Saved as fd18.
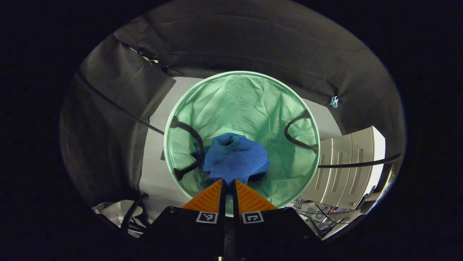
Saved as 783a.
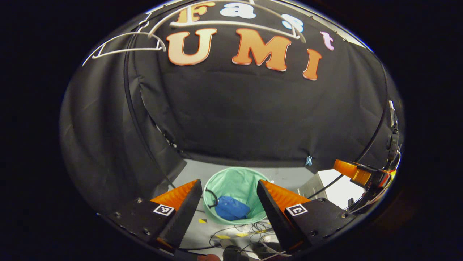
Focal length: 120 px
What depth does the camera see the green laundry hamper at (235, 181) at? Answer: About 71 cm
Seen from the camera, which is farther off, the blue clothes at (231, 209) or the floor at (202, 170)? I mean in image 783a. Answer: The floor
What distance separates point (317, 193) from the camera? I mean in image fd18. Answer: About 39 cm
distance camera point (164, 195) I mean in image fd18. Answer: About 53 cm
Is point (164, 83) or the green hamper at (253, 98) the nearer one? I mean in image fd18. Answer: The green hamper at (253, 98)
